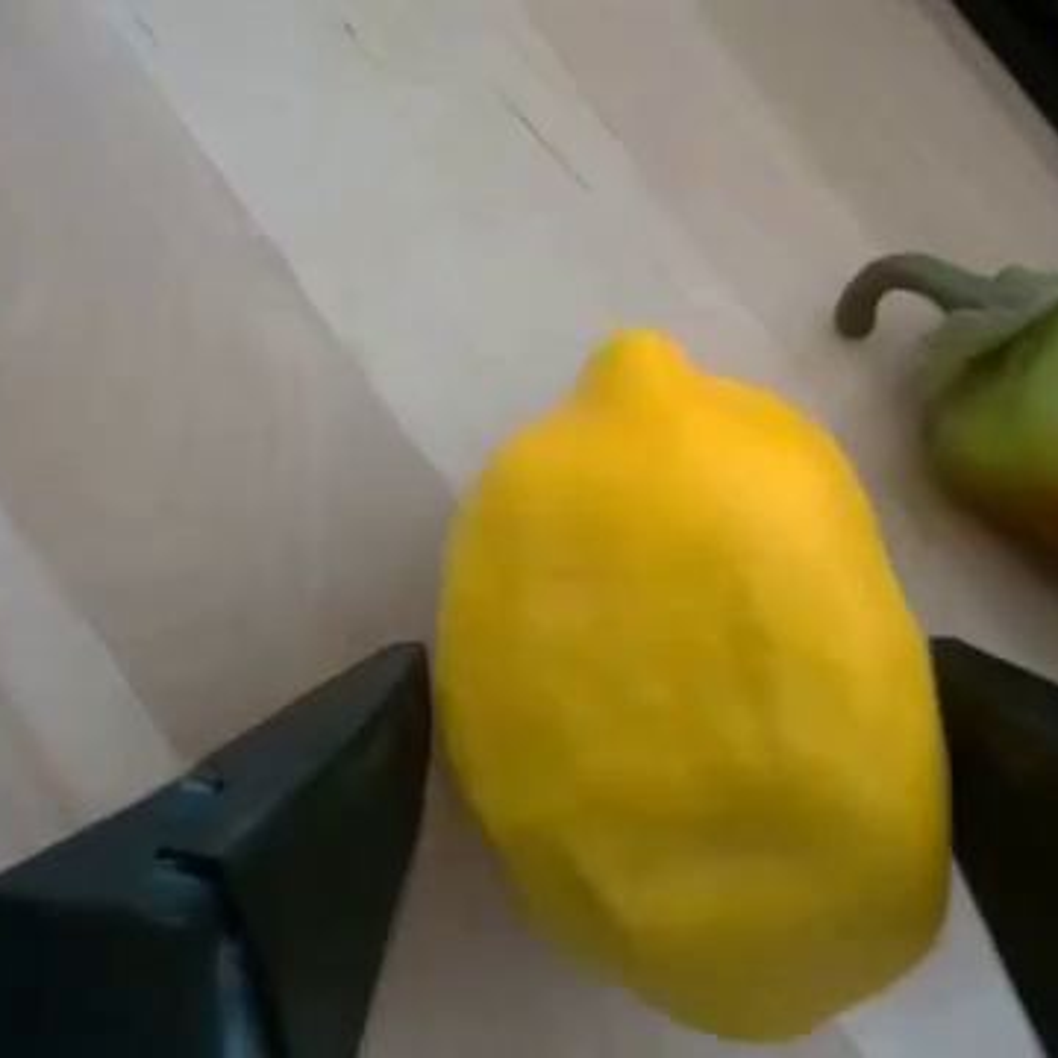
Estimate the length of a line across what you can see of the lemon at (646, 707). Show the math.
True span ≈ 4.8 cm
Edge pixels: (451, 781), (910, 609)
Span in pixels = √((910 - 451)² + (781 - 609)²) = 490 px
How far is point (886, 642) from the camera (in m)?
0.09
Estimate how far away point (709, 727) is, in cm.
8.4
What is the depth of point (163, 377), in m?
0.12
